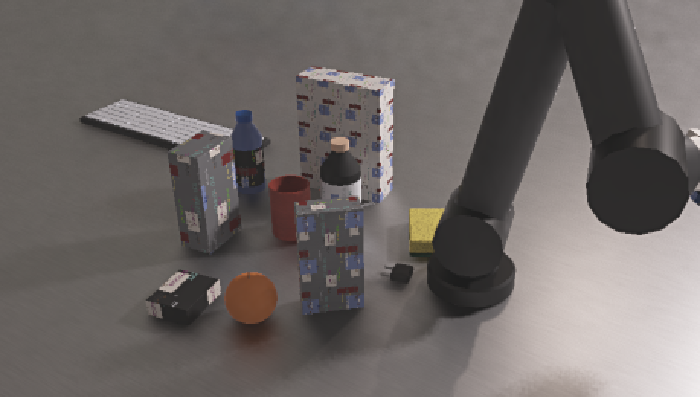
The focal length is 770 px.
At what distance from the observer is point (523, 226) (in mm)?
1349

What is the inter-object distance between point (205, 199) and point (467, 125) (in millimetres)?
716

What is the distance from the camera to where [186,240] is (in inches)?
51.24

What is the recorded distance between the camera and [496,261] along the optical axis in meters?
1.103

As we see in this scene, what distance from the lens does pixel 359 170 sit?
1298mm

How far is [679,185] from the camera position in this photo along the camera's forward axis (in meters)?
0.782

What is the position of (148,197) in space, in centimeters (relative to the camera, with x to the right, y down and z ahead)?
(-37.7, -0.1, 146.5)

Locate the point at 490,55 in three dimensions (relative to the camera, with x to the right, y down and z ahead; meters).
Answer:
(0.392, -0.398, 2.148)

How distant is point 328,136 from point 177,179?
0.302m

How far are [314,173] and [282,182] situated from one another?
0.140 m

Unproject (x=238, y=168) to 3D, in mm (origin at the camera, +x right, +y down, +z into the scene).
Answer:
(-207, -55, 1448)

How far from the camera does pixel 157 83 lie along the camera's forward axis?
1.987 meters

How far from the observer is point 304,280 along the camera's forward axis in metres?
1.112

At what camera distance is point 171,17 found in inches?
98.07

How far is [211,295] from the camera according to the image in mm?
1168
